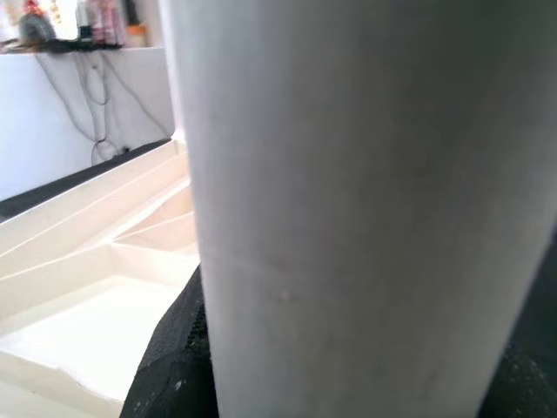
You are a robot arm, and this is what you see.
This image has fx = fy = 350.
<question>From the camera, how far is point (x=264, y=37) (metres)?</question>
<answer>0.041 m.</answer>
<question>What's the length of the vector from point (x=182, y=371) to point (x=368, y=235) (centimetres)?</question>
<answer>3.9 cm.</answer>
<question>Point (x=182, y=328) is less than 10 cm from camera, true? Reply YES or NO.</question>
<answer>YES.</answer>
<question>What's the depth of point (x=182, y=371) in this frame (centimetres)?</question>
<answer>6.0 cm.</answer>
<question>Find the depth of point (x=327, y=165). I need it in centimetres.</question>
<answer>4.5 cm.</answer>
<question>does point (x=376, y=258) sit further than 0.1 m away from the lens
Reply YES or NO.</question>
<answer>NO.</answer>
